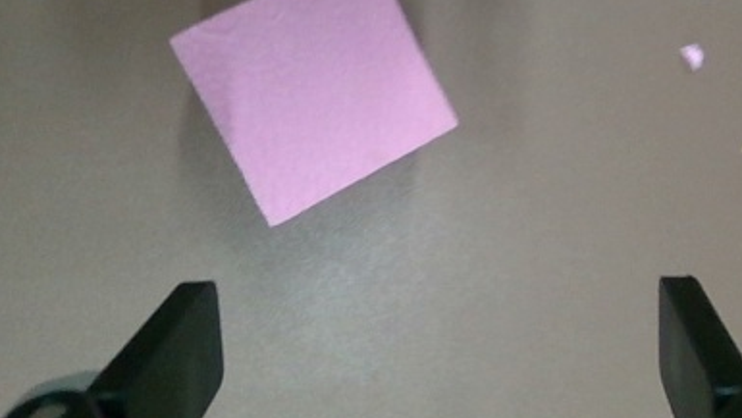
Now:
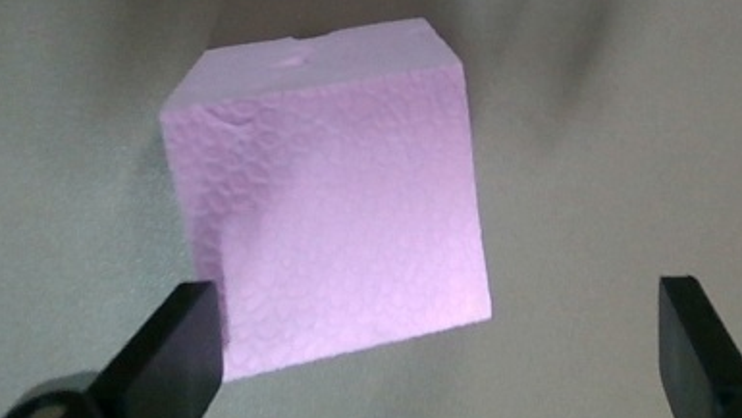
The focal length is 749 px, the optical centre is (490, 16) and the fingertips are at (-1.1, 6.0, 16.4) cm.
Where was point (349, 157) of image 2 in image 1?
[311, 34]
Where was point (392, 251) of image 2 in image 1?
[367, 94]
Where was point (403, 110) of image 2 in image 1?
out of view
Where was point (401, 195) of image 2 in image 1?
[359, 51]
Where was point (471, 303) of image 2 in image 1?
[439, 119]
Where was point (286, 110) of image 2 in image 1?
[255, 13]
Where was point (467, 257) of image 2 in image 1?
[424, 85]
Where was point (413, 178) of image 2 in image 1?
[363, 36]
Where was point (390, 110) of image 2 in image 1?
out of view
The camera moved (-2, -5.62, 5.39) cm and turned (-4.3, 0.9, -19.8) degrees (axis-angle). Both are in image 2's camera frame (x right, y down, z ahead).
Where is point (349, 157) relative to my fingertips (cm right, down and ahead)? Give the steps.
In image 1: (311, 34)
Lens distortion: small
Corrected for the turn = (311, 34) rotated by (4.3, -0.9, 19.8) degrees = (312, -85)
Shift in y = -85 − 157 = -242 px
Pixels from centre = -85 − 16 = -101 px
Depth = (focal length × move down − pixels from centre × move ahead) / shift = (749 × (-5.62) − (-101) × 5.39) / (-242) = (-4209.38 − (-544.39)) / (-242) = -3664.99 / (-242) = 15.1 cm
Right of the camera = (x − centre x) × depth / focal length = (349 − 490) × 15.1 / 749 = -2.8 cm
Down from the camera = (y − centre y) × depth / focal length = (157 − 16) × 15.1 / 749 = 2.8 cm
From the fingertips = (right, down, depth) − fingertips = (-2.8, 2.8, 15.1) − (-1.1, 6.0, 16.4) = (-1.7, -3.2, -1.3) cm
Between the fingers? no
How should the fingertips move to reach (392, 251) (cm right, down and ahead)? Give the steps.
In image 1: (367, 94)
Lens distortion: small
Corrected for the turn = (367, 94) rotated by (4.3, -0.9, 19.8) degrees = (346, -9)
Shift in y = -9 − 251 = -260 px
Pixels from centre = -9 − 16 = -25 px
Depth = (focal length × move down − pixels from centre × move ahead) / shift = (749 × (-5.62) − (-25) × 5.39) / (-260) = (-4209.38 − (-134.75)) / (-260) = -4074.63 / (-260) = 15.7 cm
Right of the camera = (x − centre x) × depth / focal length = (392 − 490) × 15.7 / 749 = -2.1 cm
Down from the camera = (y − centre y) × depth / focal length = (251 − 16) × 15.7 / 749 = 4.9 cm
From the fingertips = (right, down, depth) − fingertips = (-2.1, 4.9, 15.7) − (-1.1, 6.0, 16.4) = (-1.0, -1.1, -0.7) cm
Between the fingers? maybe
